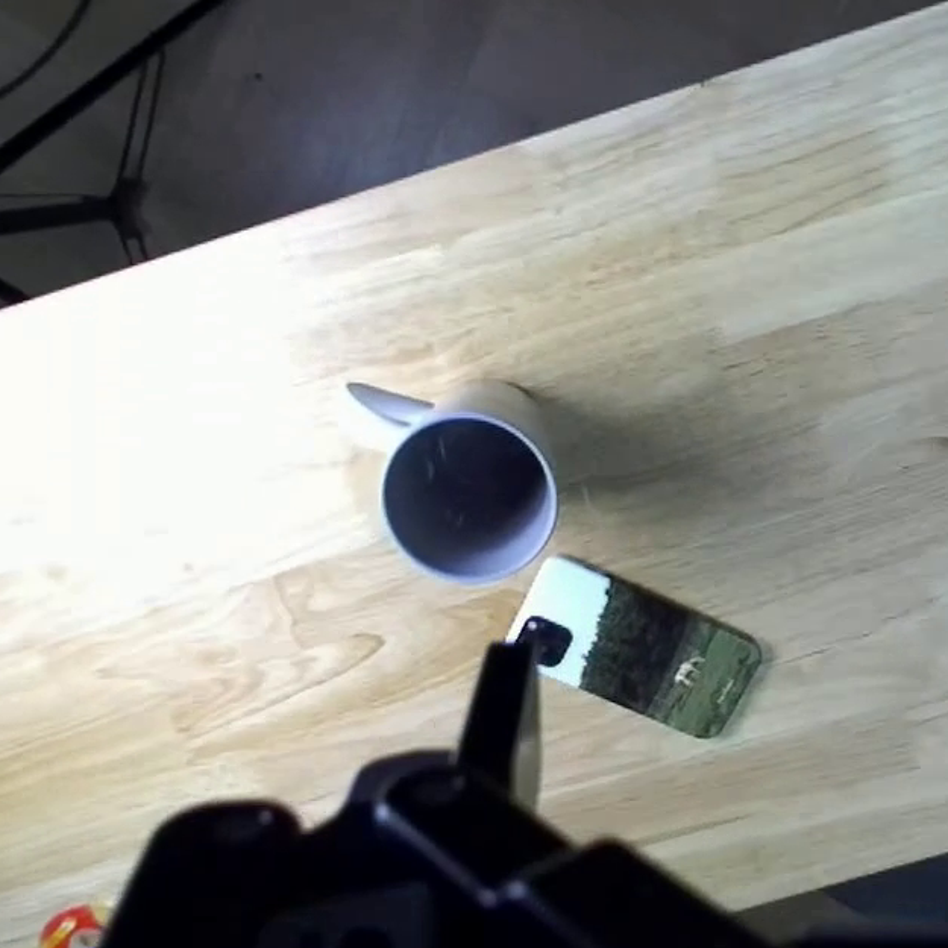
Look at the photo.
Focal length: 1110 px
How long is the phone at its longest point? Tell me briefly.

Maybe 15.0 cm.

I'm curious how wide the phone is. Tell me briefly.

Just about 7.6 cm.

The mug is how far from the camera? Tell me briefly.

Close to 64.0 cm.

